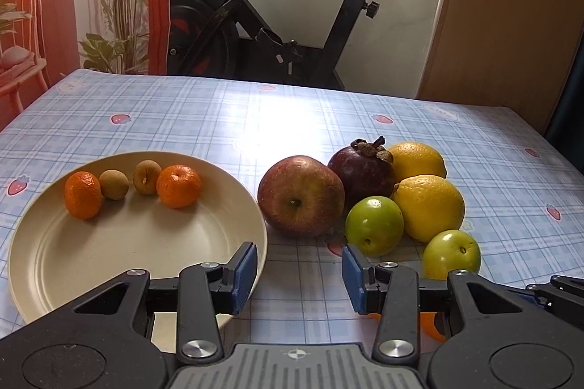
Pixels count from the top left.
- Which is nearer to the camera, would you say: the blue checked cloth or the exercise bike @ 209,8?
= blue checked cloth
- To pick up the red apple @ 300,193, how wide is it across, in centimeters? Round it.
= 6
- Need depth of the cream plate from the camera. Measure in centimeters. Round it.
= 20
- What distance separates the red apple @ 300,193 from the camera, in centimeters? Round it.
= 23
